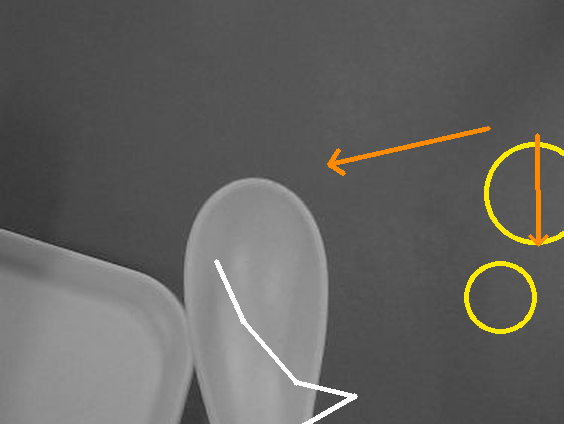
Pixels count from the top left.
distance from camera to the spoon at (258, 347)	20.1 centimeters
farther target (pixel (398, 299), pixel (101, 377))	pixel (398, 299)
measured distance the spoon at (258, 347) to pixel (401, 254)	16.9 centimeters
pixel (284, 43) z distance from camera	38.3 centimeters
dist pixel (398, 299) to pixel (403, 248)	2.7 centimeters
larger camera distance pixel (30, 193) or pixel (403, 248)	pixel (403, 248)
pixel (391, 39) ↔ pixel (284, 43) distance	6.7 centimeters
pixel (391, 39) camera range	40.8 centimeters
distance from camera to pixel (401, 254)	35.6 centimeters
